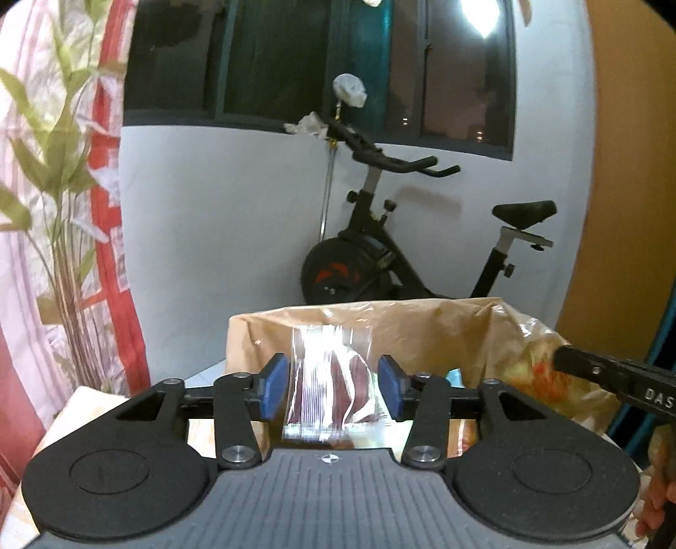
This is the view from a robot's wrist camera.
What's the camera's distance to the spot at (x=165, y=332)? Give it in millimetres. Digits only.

1019

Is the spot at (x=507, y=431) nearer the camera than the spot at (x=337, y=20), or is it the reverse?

spot at (x=507, y=431)

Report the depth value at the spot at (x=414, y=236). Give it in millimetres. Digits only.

1428

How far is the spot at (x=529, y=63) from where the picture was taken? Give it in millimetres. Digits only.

887

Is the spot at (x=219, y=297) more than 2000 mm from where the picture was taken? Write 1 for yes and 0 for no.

0

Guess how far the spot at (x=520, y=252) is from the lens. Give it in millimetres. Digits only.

1126

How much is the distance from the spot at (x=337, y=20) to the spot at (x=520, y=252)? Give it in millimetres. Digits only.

1625

